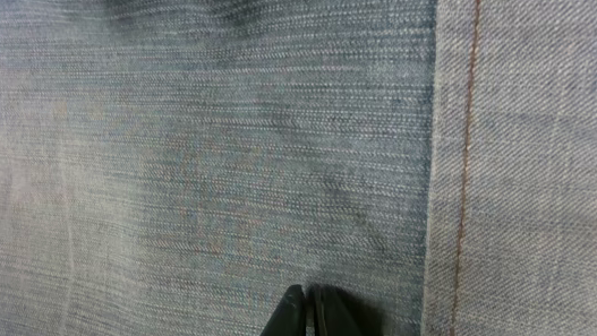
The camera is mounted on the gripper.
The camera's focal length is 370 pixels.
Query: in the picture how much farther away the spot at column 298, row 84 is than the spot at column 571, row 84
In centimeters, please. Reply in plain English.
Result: The spot at column 298, row 84 is farther from the camera than the spot at column 571, row 84 by 2.4 centimetres.
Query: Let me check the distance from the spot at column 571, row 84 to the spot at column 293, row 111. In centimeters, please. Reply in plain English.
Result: The distance separating the spot at column 571, row 84 and the spot at column 293, row 111 is roughly 6.4 centimetres.
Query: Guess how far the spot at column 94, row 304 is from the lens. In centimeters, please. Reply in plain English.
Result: The estimated depth of the spot at column 94, row 304 from the camera is 13.5 centimetres.
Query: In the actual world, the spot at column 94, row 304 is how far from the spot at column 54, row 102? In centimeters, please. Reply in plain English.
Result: The vector from the spot at column 94, row 304 to the spot at column 54, row 102 has a length of 7.4 centimetres.
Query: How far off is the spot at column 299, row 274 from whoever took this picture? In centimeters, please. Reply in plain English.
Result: Relative to the camera, the spot at column 299, row 274 sits at a depth of 10.2 centimetres.
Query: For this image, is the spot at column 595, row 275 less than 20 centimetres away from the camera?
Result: yes
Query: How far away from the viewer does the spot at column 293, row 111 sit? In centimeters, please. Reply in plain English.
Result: Seen from the camera, the spot at column 293, row 111 lies at a depth of 9.9 centimetres.
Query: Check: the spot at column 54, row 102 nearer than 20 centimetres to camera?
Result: yes
